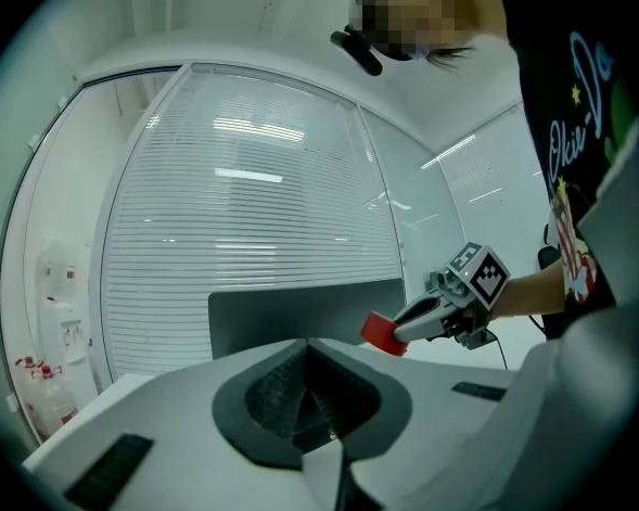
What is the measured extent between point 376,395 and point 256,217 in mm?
538

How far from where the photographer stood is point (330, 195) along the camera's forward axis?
0.658 metres

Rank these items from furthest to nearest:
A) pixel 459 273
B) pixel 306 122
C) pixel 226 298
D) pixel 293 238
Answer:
pixel 306 122
pixel 293 238
pixel 226 298
pixel 459 273

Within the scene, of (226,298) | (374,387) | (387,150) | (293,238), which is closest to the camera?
(374,387)

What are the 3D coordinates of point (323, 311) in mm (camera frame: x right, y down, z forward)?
(15, 181, 507)

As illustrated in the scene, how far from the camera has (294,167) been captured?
0.609 m

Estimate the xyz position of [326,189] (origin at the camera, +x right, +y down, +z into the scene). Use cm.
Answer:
(2.9, -27.5, 65.4)

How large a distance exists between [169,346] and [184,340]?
0.051m

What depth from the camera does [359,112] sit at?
970mm

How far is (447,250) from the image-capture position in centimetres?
109.9

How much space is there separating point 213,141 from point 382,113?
1407mm

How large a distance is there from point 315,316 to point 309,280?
0.119 meters

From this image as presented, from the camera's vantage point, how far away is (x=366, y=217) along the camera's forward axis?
72.9 centimetres

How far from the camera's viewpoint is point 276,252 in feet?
1.674

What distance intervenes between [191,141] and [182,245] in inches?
16.08

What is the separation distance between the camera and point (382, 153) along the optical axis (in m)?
0.940

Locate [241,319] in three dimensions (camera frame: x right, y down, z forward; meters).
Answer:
(-0.207, 0.172, 0.392)

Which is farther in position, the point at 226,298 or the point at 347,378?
the point at 226,298

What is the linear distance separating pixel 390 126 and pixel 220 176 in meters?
1.433

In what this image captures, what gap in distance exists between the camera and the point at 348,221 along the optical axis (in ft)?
2.211

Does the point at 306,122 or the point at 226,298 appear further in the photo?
the point at 306,122

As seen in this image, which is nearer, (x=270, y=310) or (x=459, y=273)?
(x=459, y=273)

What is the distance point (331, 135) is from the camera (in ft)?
2.498
